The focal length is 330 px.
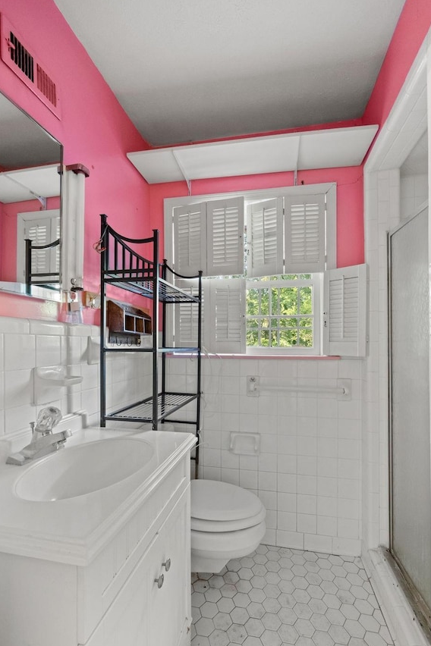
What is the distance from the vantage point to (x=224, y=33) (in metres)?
1.51

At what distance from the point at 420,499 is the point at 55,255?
1.81 m

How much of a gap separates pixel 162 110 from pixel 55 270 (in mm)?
1278

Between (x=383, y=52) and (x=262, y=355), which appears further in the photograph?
(x=262, y=355)

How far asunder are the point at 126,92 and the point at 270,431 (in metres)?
2.12

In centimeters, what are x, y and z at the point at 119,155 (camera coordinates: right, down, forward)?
(-54, -94, 191)

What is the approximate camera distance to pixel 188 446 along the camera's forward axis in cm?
120

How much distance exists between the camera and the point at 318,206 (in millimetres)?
2095

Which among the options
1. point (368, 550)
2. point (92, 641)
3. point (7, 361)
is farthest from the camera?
point (368, 550)

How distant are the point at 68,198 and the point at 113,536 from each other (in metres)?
1.23

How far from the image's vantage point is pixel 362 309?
1876 millimetres

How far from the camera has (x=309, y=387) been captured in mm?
2016

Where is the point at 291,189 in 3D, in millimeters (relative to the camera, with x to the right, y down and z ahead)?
(485, -852, 2135)

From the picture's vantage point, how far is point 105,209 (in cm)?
176

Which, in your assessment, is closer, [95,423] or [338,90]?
[95,423]

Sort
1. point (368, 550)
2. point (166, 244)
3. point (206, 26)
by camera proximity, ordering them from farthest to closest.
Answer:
point (166, 244)
point (368, 550)
point (206, 26)

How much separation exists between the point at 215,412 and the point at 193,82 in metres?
1.89

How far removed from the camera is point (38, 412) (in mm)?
1199

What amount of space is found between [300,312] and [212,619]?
172cm

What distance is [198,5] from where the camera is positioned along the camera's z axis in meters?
1.40

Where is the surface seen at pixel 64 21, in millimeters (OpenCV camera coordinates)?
(-634, -1270, 1460)

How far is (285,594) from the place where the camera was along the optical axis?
1.60 meters

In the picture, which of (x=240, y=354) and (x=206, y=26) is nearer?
(x=206, y=26)
